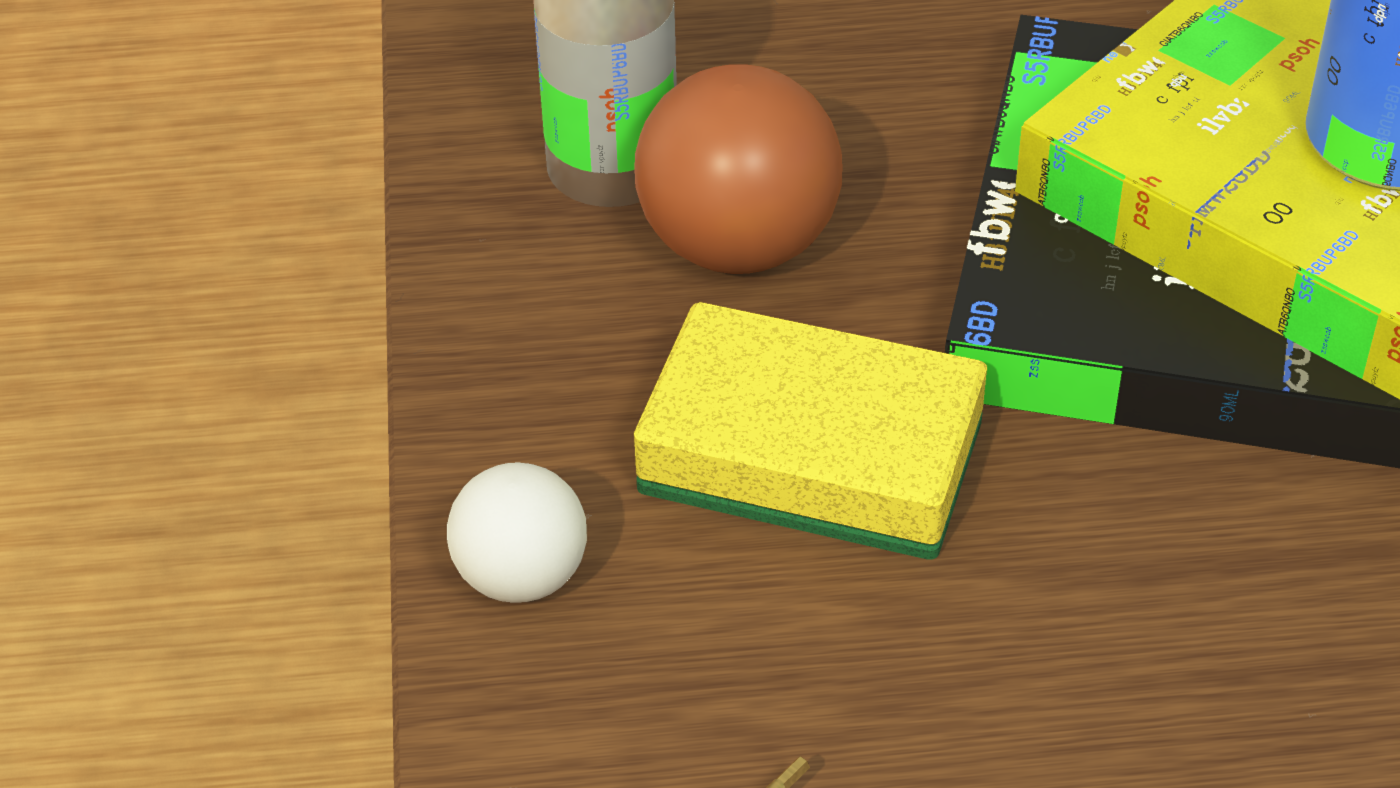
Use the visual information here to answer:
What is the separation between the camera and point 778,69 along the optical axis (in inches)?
34.25

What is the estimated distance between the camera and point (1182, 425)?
2.433ft

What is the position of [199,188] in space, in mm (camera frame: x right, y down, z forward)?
(-423, -174, 2065)

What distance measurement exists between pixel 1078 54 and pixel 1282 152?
103 mm

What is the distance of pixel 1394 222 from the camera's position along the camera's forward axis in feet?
2.401

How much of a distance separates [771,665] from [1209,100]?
9.32 inches

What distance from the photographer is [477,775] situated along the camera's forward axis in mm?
662

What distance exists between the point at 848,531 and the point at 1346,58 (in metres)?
0.202

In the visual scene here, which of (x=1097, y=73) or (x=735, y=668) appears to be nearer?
(x=735, y=668)

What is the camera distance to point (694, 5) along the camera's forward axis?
2.942ft

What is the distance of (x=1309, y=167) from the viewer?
750 mm

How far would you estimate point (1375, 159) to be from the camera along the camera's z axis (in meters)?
0.731

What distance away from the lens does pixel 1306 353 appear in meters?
0.734

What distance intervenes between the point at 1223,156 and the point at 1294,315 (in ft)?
0.188

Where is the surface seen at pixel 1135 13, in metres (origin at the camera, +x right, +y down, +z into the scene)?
(0.159, -0.139, 0.889)

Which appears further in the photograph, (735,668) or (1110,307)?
(1110,307)

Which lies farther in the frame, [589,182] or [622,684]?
[589,182]
